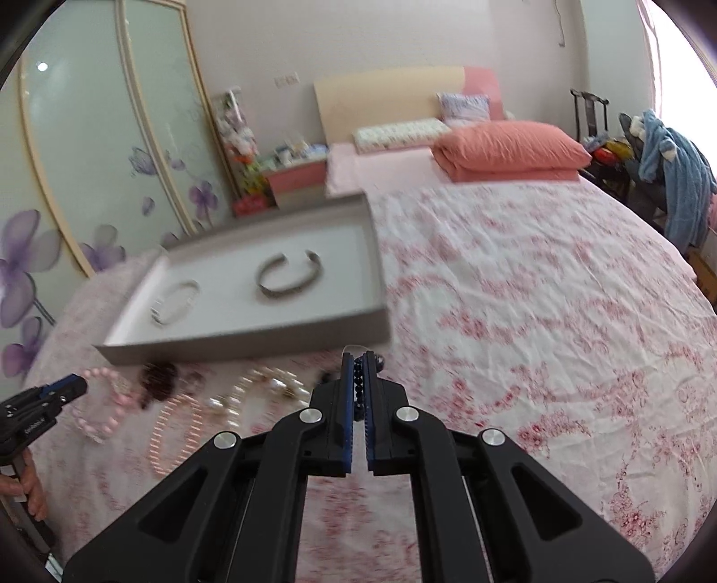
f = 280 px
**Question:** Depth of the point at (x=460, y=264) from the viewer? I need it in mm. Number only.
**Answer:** 243

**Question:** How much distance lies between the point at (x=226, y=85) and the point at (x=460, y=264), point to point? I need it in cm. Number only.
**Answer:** 241

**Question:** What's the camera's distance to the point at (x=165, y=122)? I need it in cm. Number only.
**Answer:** 118

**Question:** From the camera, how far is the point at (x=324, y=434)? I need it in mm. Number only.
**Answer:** 74

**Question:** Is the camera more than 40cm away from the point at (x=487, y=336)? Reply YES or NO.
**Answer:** NO

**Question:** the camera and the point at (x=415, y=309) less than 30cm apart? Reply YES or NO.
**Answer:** YES

